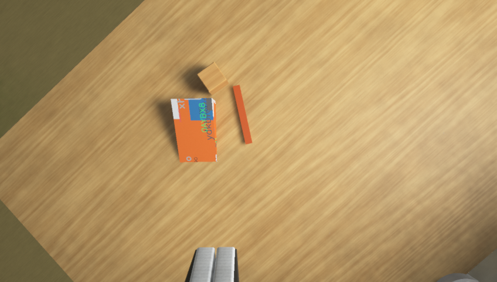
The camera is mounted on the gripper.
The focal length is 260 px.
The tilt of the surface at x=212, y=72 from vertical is 90 degrees.
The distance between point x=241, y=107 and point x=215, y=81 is 60 mm.
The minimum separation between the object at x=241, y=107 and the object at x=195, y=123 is 33 mm.
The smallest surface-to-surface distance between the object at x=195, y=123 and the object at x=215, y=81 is 10 mm.
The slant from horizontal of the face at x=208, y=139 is 20 degrees.
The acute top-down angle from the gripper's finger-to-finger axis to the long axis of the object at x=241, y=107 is 78 degrees.
